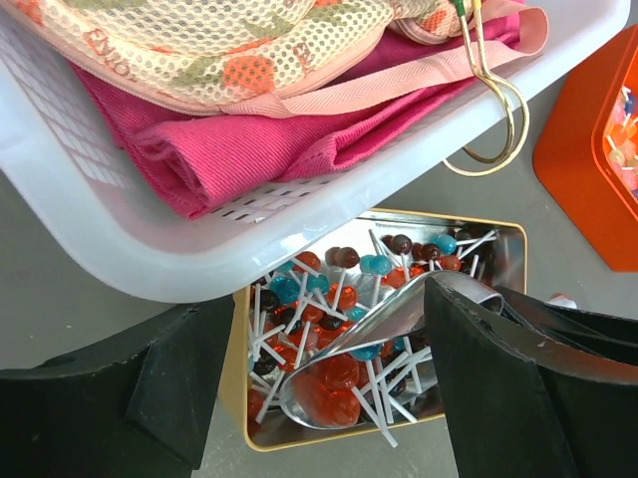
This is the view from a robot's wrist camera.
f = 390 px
Operator: Estimate the distance between the fingertips and the perforated white plastic basket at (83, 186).
Robot: Approximately 0.087 m
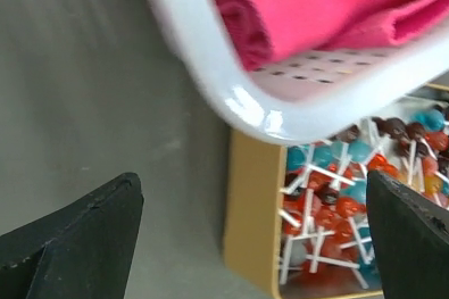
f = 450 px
Operator: Estimate the distance between the fingertips and the perforated white plastic basket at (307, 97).
Robot: Approximately 0.035 m
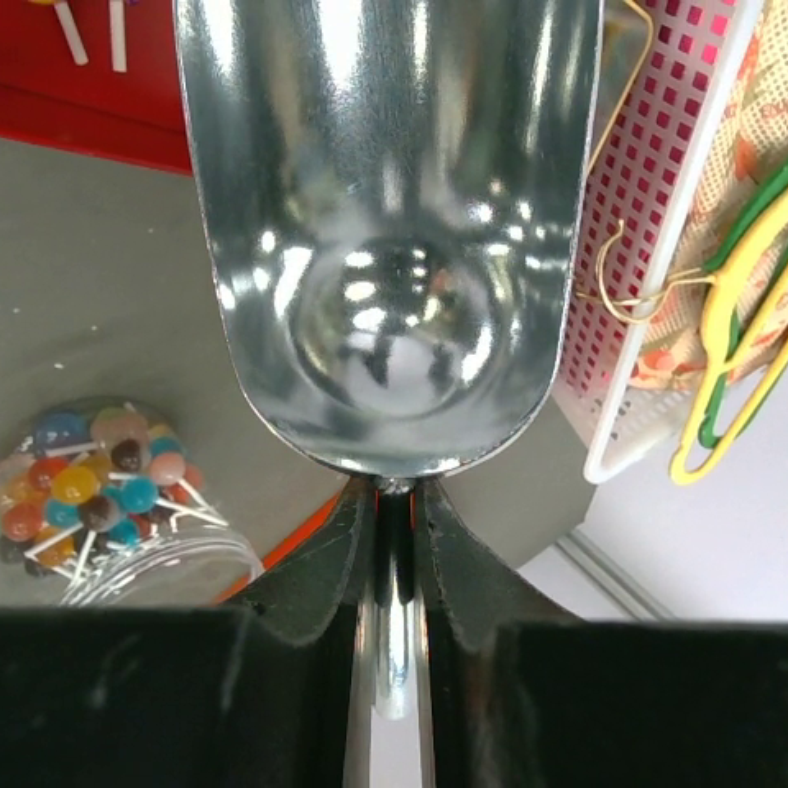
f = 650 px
Operator: Estimate the distance between the fingertips and the shiny metal scoop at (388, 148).
Robot: Approximately 0.078 m
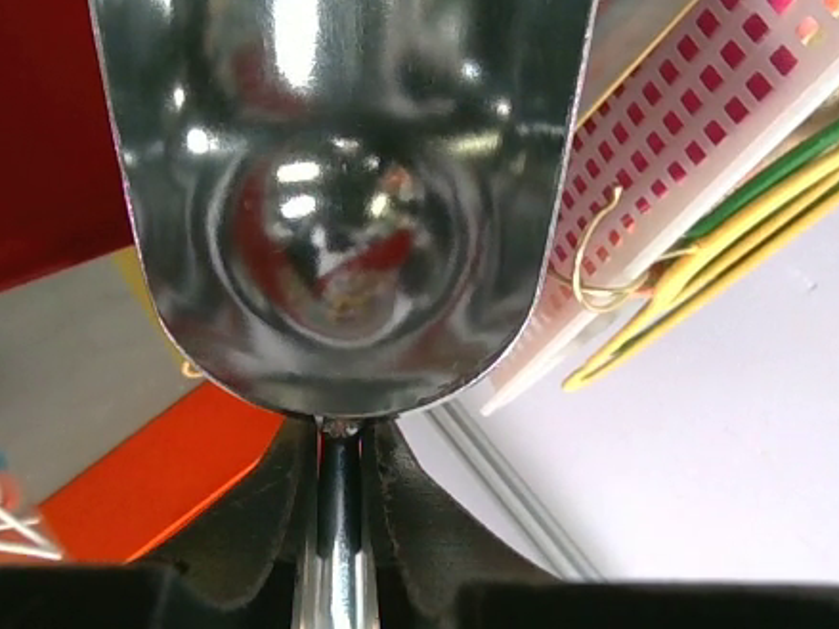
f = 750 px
Operator: Estimate the distance between the fingertips and the shiny metal scoop at (344, 33).
Robot: Approximately 0.077 m
